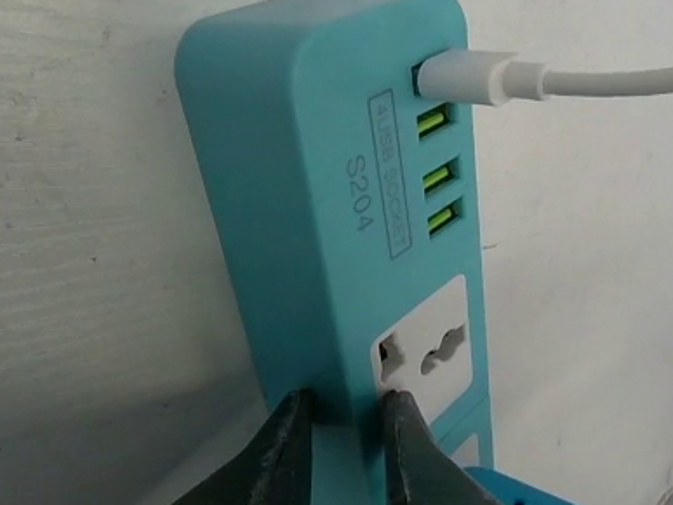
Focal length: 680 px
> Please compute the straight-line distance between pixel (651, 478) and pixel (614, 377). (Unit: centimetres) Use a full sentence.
Measured point to point, pixel (651, 478) and pixel (614, 377) are 18 centimetres apart.
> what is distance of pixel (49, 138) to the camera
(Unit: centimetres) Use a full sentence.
The camera is separated from pixel (49, 138) by 11 centimetres.
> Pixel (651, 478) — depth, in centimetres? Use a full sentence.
Measured from the camera, pixel (651, 478) is 48 centimetres away.
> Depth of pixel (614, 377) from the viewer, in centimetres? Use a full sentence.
Measured from the camera, pixel (614, 377) is 36 centimetres away.
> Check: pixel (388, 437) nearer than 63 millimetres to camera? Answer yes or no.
no
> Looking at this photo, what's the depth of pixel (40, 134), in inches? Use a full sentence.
The distance between the lens and pixel (40, 134) is 4 inches.
